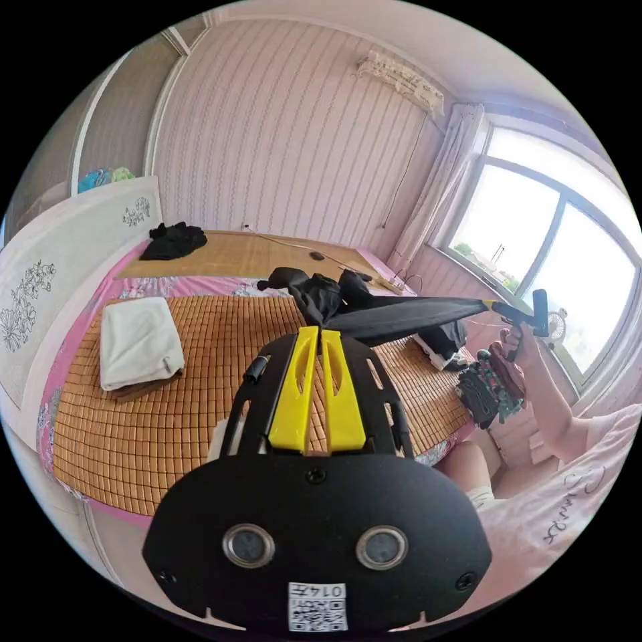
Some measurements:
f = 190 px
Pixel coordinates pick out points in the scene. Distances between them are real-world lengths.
(1) How far apart, point to point, are the spot at pixel (219, 284) and the spot at pixel (377, 251)? Roughly is fine. Reply in plain English.
Solution: I get 2.2 m.
(2) Estimate how far from the lens the spot at pixel (336, 241) is. Roughly is fine. Reply in plain English.
Solution: About 2.2 m.
(3) Who is nearer to the camera, the spot at pixel (278, 162) or the spot at pixel (266, 273)? Reply in plain English.
Solution: I'd say the spot at pixel (266, 273).
(4) Is the spot at pixel (377, 251) located more distant from the camera compared to the spot at pixel (219, 284)?
Solution: Yes.
(5) How much more distant from the viewpoint is the spot at pixel (410, 243) than the spot at pixel (202, 264)? Roughly is fine. Reply in plain English.
Solution: Roughly 1.1 m.
